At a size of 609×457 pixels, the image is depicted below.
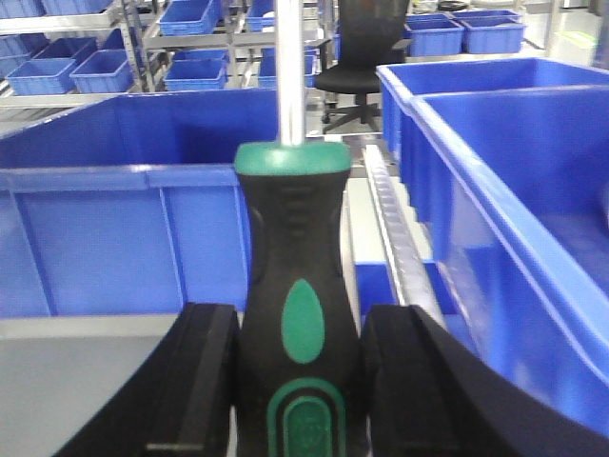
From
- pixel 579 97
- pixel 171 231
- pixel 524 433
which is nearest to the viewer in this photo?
pixel 524 433

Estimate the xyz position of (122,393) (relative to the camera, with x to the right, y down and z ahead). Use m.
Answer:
(-0.031, 0.031, 0.080)

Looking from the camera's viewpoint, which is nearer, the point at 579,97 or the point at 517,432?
the point at 517,432

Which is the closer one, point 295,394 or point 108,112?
point 295,394

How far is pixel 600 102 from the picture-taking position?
56.5cm

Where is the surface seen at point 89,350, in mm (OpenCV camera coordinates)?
(-193, 125, 428)

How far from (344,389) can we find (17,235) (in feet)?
1.39

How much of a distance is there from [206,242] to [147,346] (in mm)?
109

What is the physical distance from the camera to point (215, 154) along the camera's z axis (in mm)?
840

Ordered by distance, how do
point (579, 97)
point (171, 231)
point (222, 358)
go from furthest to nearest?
point (579, 97)
point (171, 231)
point (222, 358)

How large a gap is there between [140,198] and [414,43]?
2892 millimetres

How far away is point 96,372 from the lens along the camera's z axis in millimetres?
401

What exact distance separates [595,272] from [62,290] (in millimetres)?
538

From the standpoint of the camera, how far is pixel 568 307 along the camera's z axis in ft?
0.64

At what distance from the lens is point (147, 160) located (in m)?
0.85

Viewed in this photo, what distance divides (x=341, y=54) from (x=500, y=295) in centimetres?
281.3

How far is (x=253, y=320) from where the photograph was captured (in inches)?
4.05

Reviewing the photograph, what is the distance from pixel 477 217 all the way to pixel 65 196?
342 mm

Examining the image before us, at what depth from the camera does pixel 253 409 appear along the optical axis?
0.10 metres

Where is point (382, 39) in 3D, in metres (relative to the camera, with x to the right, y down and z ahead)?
(0.464, -1.022, 2.784)

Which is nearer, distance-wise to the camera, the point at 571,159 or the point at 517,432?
the point at 517,432

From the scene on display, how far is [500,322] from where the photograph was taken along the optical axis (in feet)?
1.04

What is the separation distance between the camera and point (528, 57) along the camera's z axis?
0.97 metres
